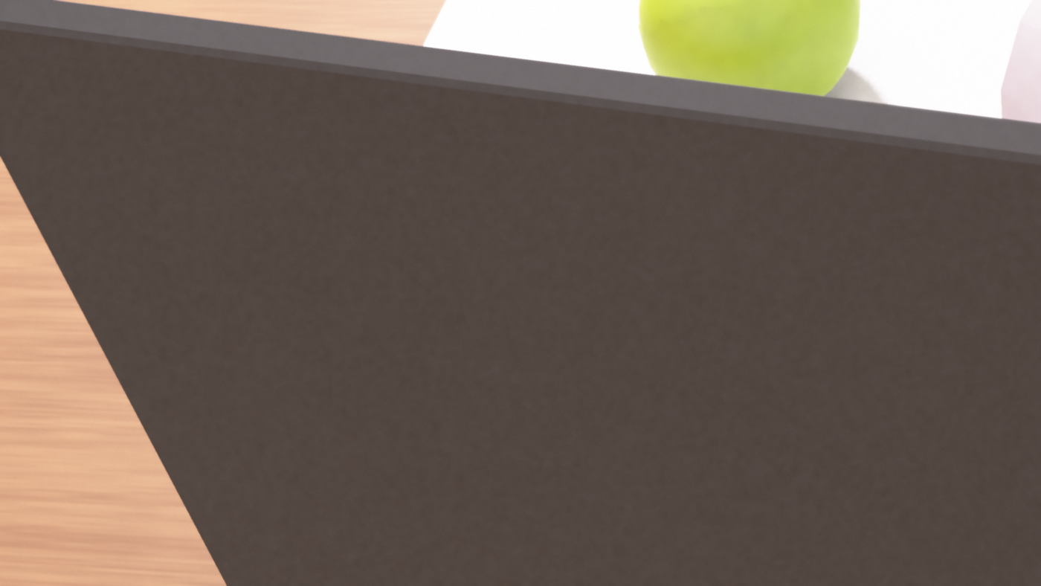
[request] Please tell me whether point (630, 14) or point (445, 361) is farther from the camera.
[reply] point (630, 14)
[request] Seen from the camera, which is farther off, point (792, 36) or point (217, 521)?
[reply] point (792, 36)
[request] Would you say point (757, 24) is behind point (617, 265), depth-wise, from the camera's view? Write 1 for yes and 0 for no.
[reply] 1
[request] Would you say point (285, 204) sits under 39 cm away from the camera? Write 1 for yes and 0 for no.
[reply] 0
